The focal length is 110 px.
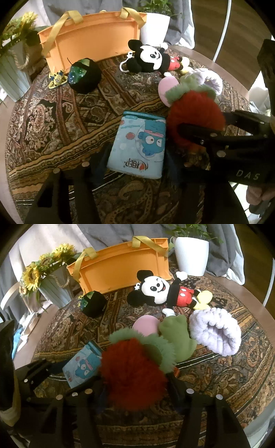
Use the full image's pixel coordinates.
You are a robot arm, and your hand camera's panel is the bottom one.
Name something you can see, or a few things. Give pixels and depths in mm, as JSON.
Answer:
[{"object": "red plush", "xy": [132, 374], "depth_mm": 80}]

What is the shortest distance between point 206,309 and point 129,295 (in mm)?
150

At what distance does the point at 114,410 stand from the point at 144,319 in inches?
5.01

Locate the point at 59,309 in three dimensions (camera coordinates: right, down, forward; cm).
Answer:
(-34.6, -12.4, 36.6)

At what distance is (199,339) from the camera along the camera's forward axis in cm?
12.5

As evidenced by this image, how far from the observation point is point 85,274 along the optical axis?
9.68 inches

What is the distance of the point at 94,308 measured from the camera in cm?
21.0

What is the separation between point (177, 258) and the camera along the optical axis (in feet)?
0.99

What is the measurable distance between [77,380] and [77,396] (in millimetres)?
61

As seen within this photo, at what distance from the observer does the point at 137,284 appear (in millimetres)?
222

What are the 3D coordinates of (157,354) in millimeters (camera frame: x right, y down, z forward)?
(17, 16, 89)

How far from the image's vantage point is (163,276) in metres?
0.28

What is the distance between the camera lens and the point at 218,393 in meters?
0.09

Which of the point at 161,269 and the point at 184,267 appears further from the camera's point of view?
the point at 184,267

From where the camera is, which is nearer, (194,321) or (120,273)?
(194,321)

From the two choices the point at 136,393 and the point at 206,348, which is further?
the point at 206,348

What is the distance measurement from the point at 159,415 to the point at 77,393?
0.09 metres

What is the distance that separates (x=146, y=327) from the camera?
5.44 inches
